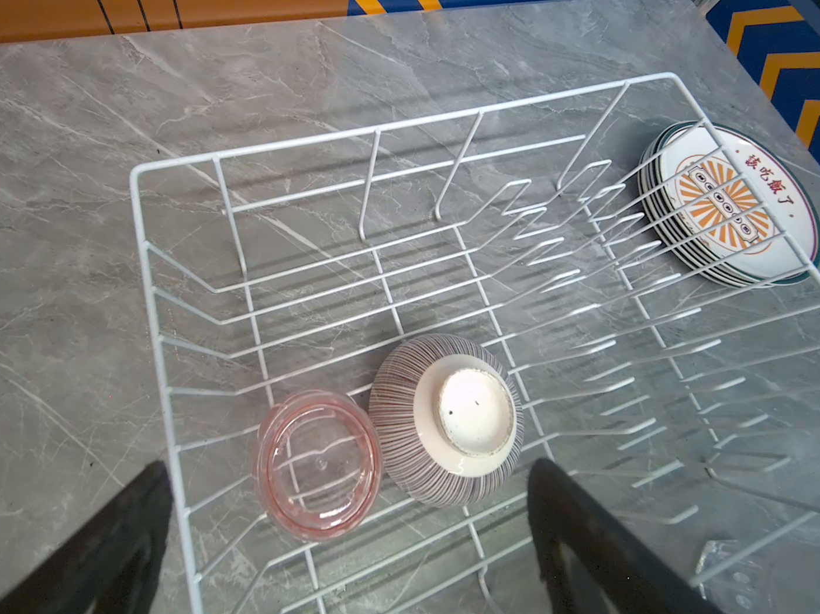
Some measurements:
**Which image half, left or right, should the arm drop a lid in so it is on the other side from the part of the rack at <660, 367>?
Options: left | right**
left

**Which direction, left or right, would a camera pan that heads away from the rack at <660, 367>?
Options: left | right**
left

